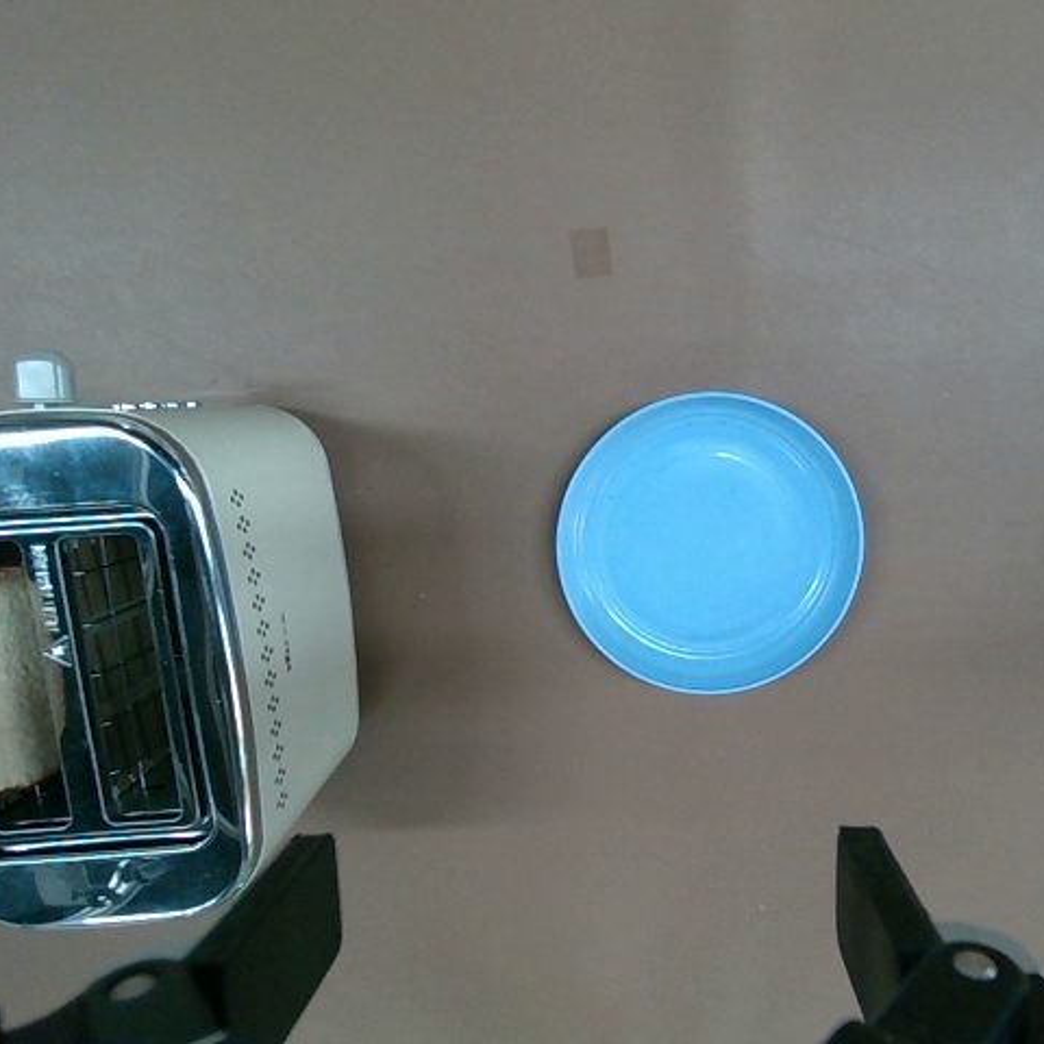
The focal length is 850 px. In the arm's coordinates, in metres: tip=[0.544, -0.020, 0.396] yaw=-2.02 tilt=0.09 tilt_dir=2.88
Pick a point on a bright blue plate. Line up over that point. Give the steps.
Bright blue plate: pixel (710, 547)
Spot straight below the gripper: (620, 519)
Offset right in the picture ~ 0.060 m
Offset up in the picture ~ -0.020 m
Picture right, in the arm's axes = (cos(yaw), sin(yaw)) = (cos(-2.02), sin(-2.02)) = (-0.434, -0.901)
Picture up, in the arm's axes = (-sin(yaw), cos(yaw)) = (0.901, -0.434)
Move = offset right * picture right + offset up * picture up = 0.060 * (-0.434, -0.901) + (-0.020) * (0.901, -0.434) = (-0.044, -0.045) m
Target = tip + move = (0.544, -0.020) + (-0.044, -0.045) = (0.500, -0.065) m
Distance to move = sqrt((-0.044)**2 + (-0.045)**2) = 0.063 m
Lined up before moving (within 0.02 m)? 0.063 >= 0.02, so no
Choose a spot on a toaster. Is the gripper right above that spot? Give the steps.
Toaster: pixel (251, 631)
Spot straight below the gripper: (620, 519)
Offset right in the picture ~ -0.175 m
Offset up in the picture ~ -0.026 m
Picture right, in the arm's axes = (cos(yaw), sin(yaw)) = (cos(-2.02), sin(-2.02)) = (-0.434, -0.901)
Picture up, in the arm's axes = (-sin(yaw), cos(yaw)) = (0.901, -0.434)
Move = offset right * picture right + offset up * picture up = -0.175 * (-0.434, -0.901) + (-0.026) * (0.901, -0.434) = (0.053, 0.169) m
Target = tip + move = (0.544, -0.020) + (0.053, 0.169) = (0.597, 0.149) m
Distance to move = sqrt(0.053**2 + 0.169**2) = 0.177 m
Lined up (within 0.02 m)? 0.177 >= 0.02, so no
